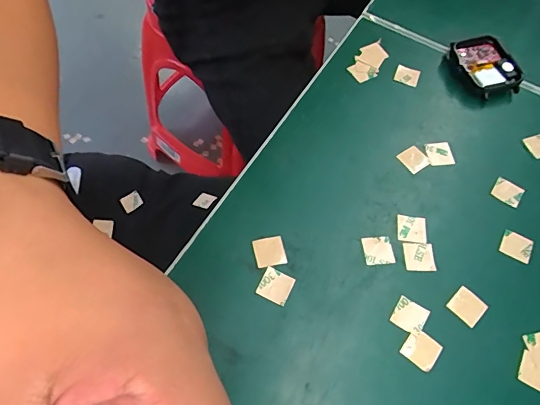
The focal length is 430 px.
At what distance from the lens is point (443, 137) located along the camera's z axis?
0.263m

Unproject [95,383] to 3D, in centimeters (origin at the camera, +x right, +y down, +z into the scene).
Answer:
(-5.1, 5.2, 12.5)

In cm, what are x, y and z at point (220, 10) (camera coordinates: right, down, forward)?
(-6.4, -24.7, 55.5)

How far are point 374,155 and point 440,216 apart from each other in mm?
51

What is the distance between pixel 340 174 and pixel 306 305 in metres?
0.079

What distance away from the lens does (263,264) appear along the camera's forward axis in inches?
8.50

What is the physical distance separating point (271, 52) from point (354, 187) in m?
0.382

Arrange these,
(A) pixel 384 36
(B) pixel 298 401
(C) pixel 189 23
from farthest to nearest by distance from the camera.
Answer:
(C) pixel 189 23, (A) pixel 384 36, (B) pixel 298 401

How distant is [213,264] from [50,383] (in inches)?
3.95

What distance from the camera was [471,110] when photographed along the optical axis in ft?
0.914

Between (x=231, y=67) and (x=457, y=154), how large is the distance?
366 millimetres

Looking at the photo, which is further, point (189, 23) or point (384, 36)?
point (189, 23)

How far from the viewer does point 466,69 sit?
281 mm

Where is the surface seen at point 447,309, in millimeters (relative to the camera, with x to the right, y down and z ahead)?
(87, 53, 212)

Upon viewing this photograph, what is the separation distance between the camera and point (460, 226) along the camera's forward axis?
0.234 m

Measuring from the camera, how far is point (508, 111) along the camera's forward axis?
0.921ft

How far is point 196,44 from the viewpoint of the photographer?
0.590 m

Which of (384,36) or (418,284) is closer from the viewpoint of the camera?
(418,284)

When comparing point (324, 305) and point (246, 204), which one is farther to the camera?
point (246, 204)

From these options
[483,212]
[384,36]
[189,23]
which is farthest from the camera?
[189,23]

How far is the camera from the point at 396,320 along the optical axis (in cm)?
20.7

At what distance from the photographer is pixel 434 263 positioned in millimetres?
220

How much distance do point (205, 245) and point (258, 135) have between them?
376 millimetres
